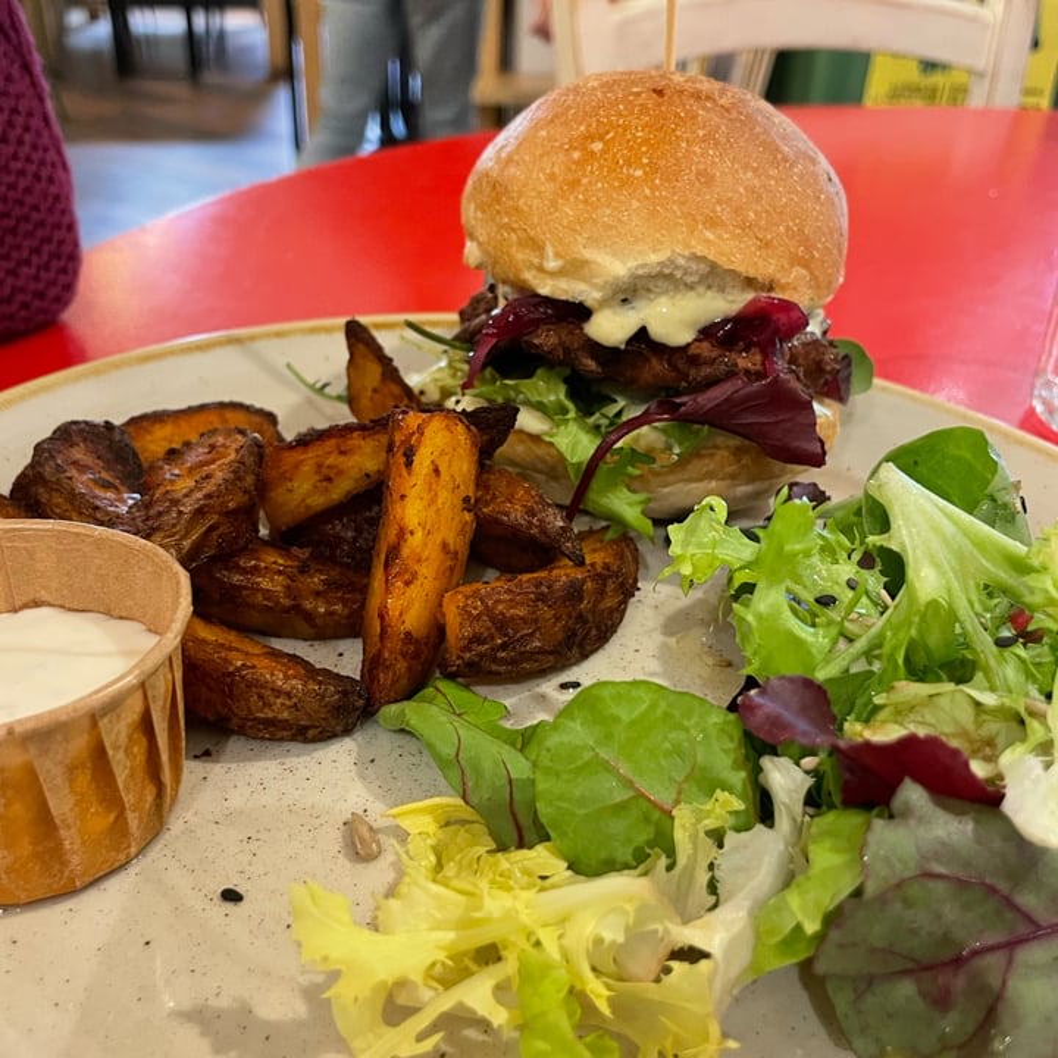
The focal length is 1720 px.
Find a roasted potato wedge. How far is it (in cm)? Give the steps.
Location: (416, 547)
Edges: (390, 700), (443, 412)
Apparent size = √((443 - 390)² + (700 - 412)²) = 293 px
True size ≈ 6.6 cm
Distance from the camera = focal length · true size / apparent size = 1720 · 6.6 / 293 = 38.7 cm
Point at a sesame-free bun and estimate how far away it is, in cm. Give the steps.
Location: (656, 194)
Edges: (468, 185), (844, 206)
Apparent size = √((844 - 468)² + (206 - 185)²) = 377 px
True size ≈ 9.9 cm
Distance from the camera = focal length · true size / apparent size = 1720 · 9.9 / 377 = 45.2 cm
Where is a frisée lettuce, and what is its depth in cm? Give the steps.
Location: (551, 910)
Edges: (331, 989), (807, 778)
Apparent size = √((807 - 331)² + (989 - 778)²) = 521 px
True size ≈ 10.1 cm
Distance from the camera = focal length · true size / apparent size = 1720 · 10.1 / 521 = 33.3 cm
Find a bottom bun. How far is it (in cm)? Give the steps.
Location: (676, 478)
Edges: (497, 460), (829, 448)
Apparent size = √((829 - 497)² + (460 - 448)²) = 332 px
True size ≈ 8.8 cm
Distance from the camera = focal length · true size / apparent size = 1720 · 8.8 / 332 = 45.6 cm
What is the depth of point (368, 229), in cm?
63.0
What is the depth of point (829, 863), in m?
0.327
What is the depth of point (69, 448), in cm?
40.2
